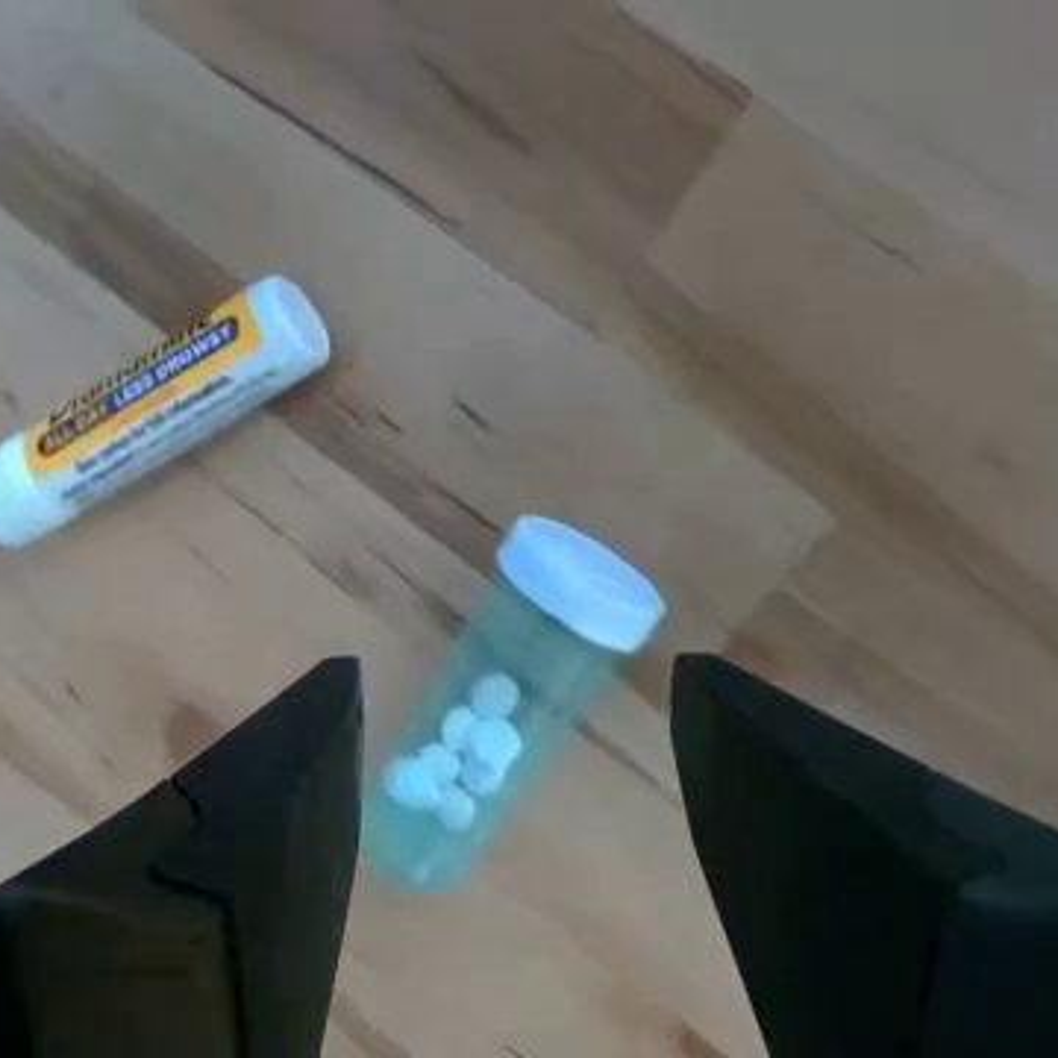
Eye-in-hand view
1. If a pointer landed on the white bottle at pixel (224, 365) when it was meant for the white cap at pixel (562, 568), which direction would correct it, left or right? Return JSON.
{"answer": "right"}
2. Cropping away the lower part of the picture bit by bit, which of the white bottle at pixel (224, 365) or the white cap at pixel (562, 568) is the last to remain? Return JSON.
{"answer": "the white bottle"}
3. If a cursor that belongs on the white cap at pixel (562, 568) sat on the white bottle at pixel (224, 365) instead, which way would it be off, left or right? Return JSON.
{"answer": "left"}
